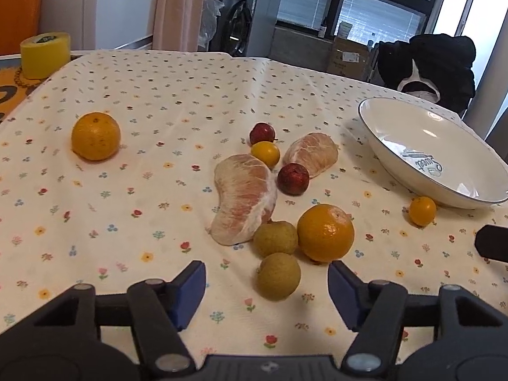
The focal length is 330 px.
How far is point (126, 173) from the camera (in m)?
0.245
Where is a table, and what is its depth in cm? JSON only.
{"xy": [53, 213], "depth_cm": 19.4}
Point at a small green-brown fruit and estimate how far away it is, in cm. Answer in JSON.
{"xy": [278, 276], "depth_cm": 18.0}
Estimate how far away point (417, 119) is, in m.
0.409
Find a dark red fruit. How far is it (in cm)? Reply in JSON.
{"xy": [293, 180], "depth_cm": 26.2}
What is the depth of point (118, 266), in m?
0.178
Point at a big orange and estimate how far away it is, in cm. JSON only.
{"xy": [325, 233], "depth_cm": 20.1}
